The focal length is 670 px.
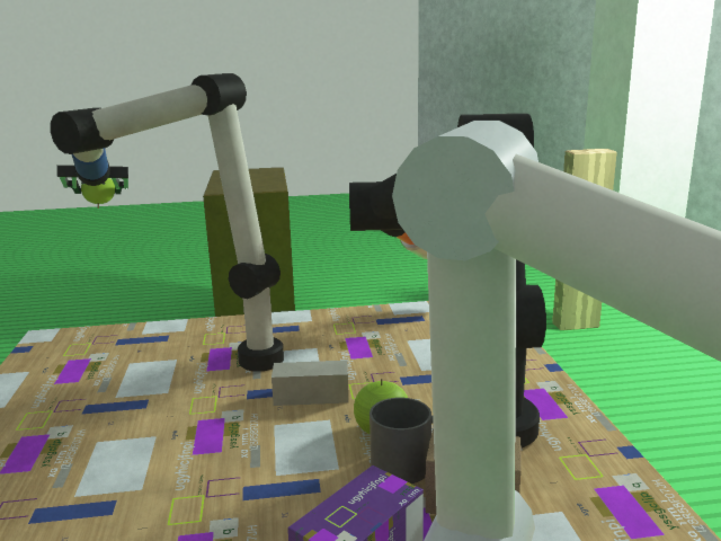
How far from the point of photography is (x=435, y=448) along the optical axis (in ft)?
1.91

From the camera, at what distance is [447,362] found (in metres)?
0.53

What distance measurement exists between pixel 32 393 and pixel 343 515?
0.68 m

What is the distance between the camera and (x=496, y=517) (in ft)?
1.86

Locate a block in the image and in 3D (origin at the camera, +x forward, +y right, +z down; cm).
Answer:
(310, 382), at (105.0, -7.9, 17.6)

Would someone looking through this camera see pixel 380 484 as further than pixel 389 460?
No

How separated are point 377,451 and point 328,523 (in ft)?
0.62

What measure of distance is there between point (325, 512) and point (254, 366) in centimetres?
49.6

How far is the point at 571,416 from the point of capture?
3.313 feet

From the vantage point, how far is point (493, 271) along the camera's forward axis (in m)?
0.50

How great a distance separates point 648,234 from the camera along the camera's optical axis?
0.39 metres

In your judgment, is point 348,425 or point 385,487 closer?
point 385,487

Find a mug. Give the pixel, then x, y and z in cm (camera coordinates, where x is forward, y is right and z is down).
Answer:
(400, 443), at (84.4, 5.0, 21.8)

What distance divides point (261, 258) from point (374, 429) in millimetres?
400

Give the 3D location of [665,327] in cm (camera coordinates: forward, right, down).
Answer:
(39.3, 17.9, 3.3)

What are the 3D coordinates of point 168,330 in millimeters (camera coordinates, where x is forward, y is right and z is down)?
(1351, -388, 122)

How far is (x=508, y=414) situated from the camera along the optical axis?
54.6cm

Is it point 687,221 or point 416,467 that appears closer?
point 687,221

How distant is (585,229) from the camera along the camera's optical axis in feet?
1.36
